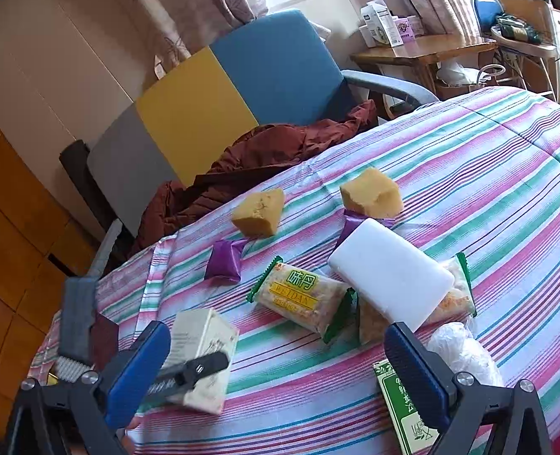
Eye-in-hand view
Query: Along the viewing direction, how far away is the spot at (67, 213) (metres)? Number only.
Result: 1.210
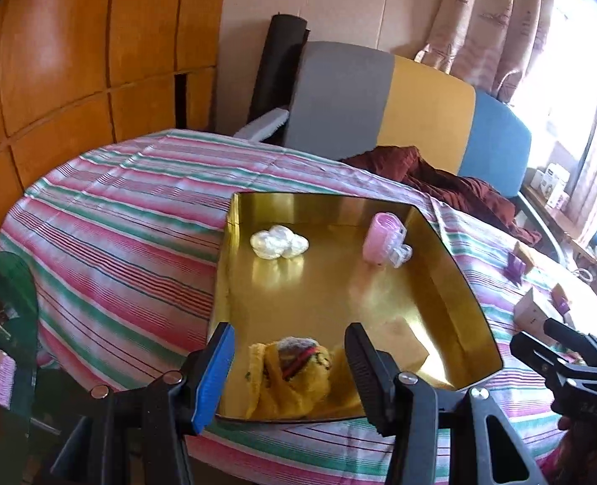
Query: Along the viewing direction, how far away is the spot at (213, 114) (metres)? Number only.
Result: 1.295
